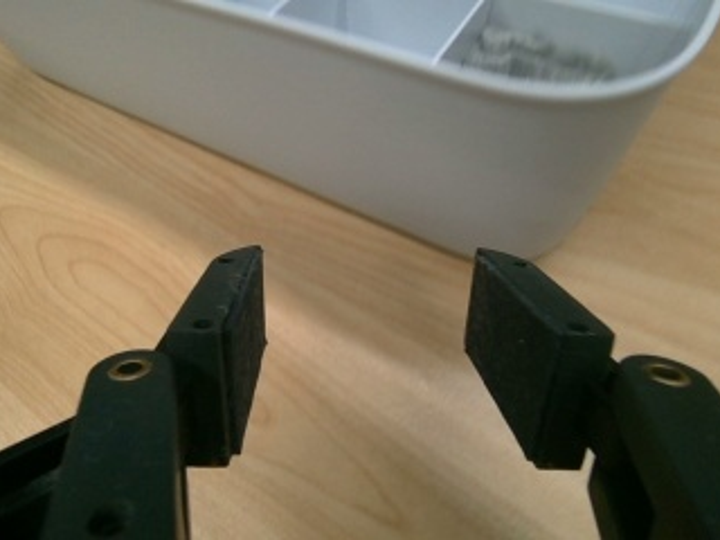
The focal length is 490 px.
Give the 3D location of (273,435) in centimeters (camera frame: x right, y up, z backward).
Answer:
(-2.7, -5.1, -14.9)

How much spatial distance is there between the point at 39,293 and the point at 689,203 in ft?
0.806

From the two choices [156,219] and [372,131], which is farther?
[156,219]

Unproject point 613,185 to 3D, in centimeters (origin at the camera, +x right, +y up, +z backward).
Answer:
(9.6, 3.2, -19.3)

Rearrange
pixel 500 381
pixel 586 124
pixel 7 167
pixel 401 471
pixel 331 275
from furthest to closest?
pixel 7 167, pixel 331 275, pixel 401 471, pixel 586 124, pixel 500 381

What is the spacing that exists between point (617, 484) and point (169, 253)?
0.163 m

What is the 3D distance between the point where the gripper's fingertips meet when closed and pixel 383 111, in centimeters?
5.4

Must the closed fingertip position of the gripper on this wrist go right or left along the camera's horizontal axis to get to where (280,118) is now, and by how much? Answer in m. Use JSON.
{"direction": "left", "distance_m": 0.028}

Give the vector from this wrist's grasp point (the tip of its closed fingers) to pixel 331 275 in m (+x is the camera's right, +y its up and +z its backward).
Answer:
(-0.012, 0.004, -0.064)

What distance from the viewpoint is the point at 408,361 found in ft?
0.523

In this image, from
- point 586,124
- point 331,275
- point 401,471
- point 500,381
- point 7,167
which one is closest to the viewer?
point 500,381

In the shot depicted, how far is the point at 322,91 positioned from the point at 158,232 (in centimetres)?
9.4

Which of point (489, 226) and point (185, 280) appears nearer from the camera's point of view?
point (489, 226)

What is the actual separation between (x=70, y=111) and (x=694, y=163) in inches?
10.91

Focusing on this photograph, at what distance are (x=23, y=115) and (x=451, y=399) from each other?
0.241 meters

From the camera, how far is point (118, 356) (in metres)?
0.068

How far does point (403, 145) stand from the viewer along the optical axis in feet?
0.464

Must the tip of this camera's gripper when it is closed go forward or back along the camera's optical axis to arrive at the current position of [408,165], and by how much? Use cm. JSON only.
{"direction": "forward", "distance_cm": 3.5}

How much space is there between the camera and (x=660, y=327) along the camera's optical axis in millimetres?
162

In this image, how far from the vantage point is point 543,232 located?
0.155 metres

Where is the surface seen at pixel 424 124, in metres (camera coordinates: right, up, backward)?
(0.017, 0.038, -0.130)

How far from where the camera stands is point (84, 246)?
0.189m

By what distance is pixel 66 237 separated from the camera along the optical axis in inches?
7.53

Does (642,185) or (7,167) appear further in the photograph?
(7,167)

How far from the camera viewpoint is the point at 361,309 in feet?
0.556

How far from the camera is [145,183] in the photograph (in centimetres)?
20.4

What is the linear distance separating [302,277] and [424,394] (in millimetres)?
59
